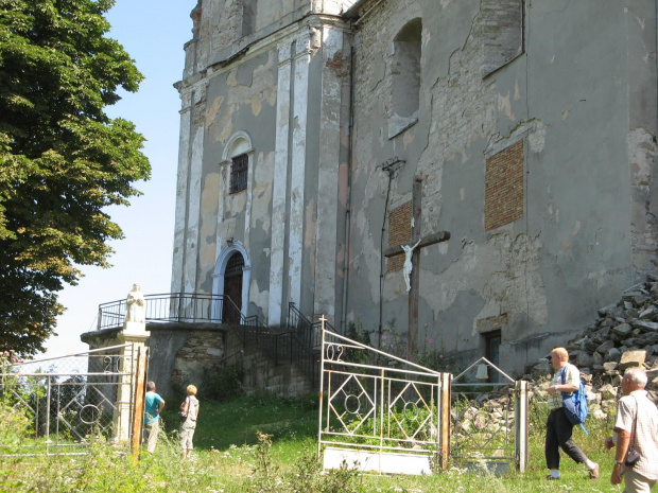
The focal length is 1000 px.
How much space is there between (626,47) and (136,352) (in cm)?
853

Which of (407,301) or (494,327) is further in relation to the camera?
(407,301)

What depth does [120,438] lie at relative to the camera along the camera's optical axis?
1034cm

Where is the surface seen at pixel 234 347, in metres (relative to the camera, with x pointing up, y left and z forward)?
(-2.23, 2.10, 22.06)

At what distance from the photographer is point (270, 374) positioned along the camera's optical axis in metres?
20.6

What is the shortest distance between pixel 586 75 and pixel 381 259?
24.1 ft

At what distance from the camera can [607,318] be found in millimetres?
13531

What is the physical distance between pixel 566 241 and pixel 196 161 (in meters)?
14.1

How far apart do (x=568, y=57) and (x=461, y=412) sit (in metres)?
6.61

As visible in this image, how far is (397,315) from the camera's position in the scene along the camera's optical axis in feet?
67.2

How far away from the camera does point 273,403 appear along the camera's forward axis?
755 inches

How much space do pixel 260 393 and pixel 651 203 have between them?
30.5 ft

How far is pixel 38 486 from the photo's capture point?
303 inches

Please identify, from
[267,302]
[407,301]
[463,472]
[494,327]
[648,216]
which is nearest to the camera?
[463,472]

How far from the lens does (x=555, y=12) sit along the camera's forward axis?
53.4ft

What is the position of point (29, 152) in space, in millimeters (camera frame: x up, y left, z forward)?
(1749, 5551, 18438)

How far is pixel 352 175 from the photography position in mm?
23281

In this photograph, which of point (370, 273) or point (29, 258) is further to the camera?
point (370, 273)

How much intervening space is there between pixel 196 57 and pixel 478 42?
38.0 ft

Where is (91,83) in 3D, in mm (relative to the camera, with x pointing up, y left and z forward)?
(3088, 4481, 18812)

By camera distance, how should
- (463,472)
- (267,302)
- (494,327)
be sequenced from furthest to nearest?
1. (267,302)
2. (494,327)
3. (463,472)

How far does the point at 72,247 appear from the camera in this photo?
18219 mm

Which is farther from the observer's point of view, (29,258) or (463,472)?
(29,258)
